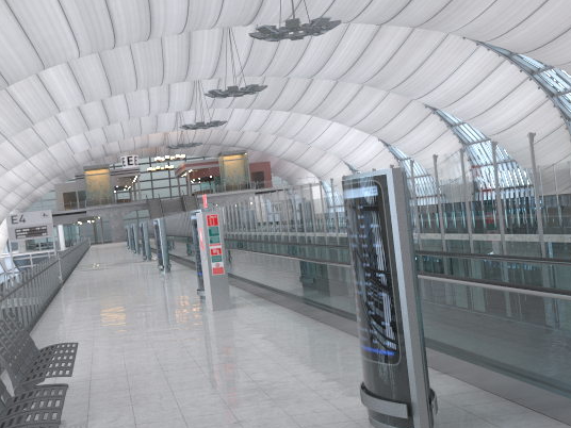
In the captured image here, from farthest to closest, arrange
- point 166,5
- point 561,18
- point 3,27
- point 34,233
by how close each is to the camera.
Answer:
point 561,18
point 166,5
point 3,27
point 34,233

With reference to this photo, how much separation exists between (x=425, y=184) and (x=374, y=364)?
709 cm

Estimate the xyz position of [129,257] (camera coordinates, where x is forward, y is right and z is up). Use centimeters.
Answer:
(5379, -897, -249)

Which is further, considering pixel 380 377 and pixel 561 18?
pixel 561 18

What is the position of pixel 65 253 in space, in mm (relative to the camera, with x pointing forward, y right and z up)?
(37858, -8960, -1629)

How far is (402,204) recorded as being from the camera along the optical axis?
658cm

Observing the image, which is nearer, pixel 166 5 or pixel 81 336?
pixel 81 336

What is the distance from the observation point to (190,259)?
113 ft

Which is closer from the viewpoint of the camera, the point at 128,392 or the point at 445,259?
the point at 128,392

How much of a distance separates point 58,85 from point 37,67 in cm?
1418

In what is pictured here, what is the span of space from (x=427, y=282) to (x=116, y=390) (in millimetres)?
3367

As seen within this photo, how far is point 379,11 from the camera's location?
5026 cm

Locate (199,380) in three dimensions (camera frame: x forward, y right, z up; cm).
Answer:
(984, -90, -175)

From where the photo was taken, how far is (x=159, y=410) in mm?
8467

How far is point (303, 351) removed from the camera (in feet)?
36.6

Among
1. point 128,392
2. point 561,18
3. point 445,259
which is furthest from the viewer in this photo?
point 561,18

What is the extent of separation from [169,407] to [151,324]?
24.5 ft

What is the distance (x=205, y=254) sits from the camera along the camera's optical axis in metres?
17.2

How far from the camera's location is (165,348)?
41.4ft

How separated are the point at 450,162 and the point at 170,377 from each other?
16.0 ft

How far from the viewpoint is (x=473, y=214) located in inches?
479

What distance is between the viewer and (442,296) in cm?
912

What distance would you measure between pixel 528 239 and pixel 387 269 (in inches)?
177
